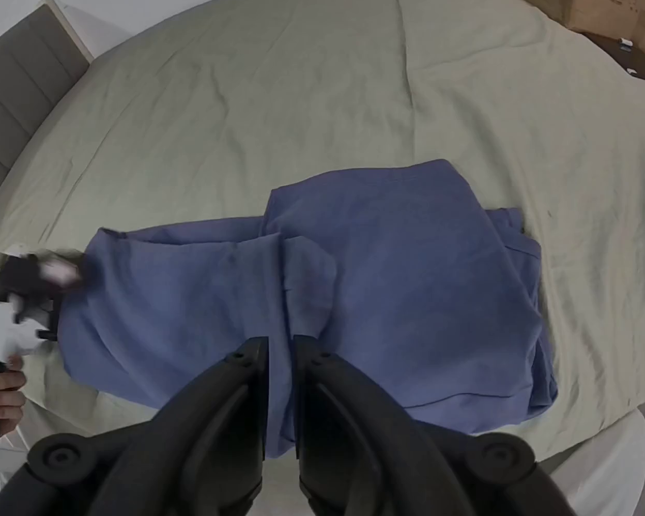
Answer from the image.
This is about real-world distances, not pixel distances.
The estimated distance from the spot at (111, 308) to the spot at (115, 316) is 0.3 inches.
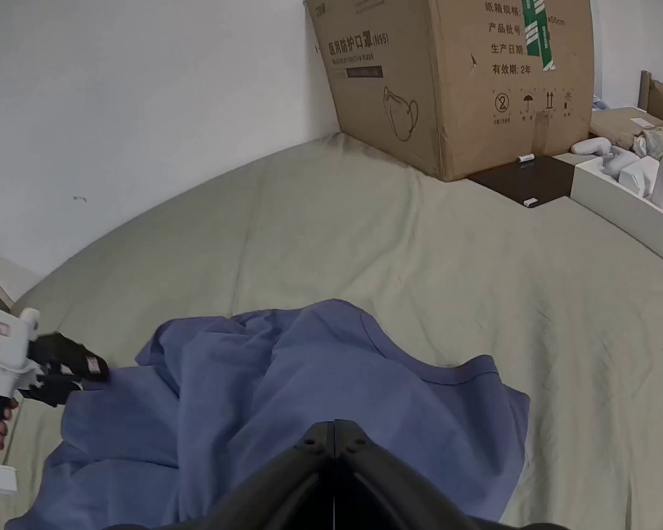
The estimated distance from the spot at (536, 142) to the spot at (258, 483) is 30.5 inches.
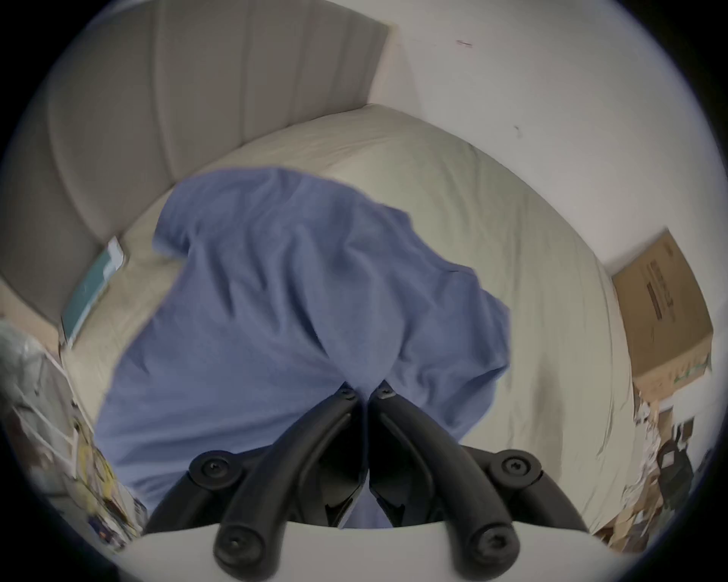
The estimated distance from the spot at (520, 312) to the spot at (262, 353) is 13.8 inches.
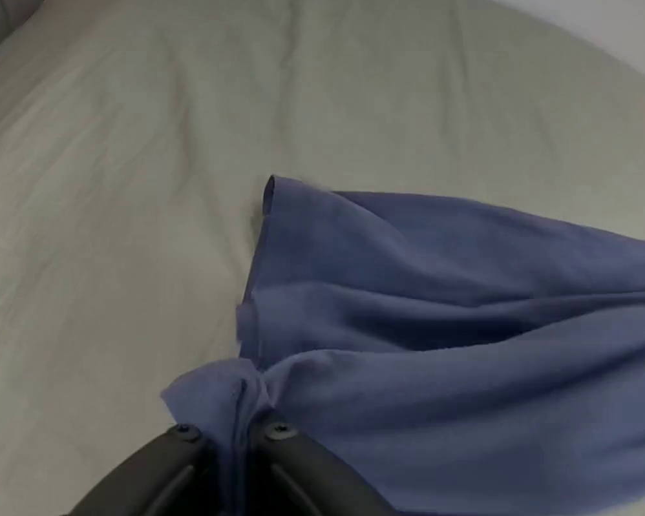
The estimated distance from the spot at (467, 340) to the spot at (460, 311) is 0.7 inches.
